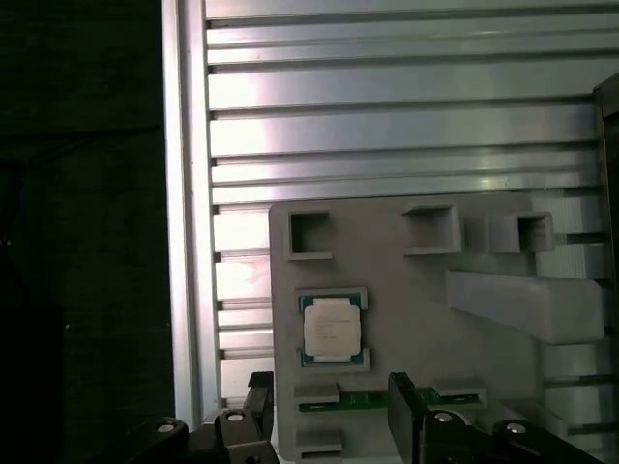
Of the narrow green circuit strip at 363,398 and pixel 41,68, the camera is closer to the narrow green circuit strip at 363,398.
Of pixel 509,279 and pixel 579,228, the camera is closer to pixel 509,279.
Of pixel 292,255 and pixel 205,133, the camera is closer to pixel 292,255.
Along the camera's viewing axis, pixel 367,266 is 312 mm out.
The direct distance between the narrow green circuit strip at 363,398 and pixel 579,228 works out to 231 mm.
The vector from pixel 292,255 to pixel 357,313 has a length of 71 mm.
Seen from the camera, pixel 357,313 lies at a depth of 295 mm.
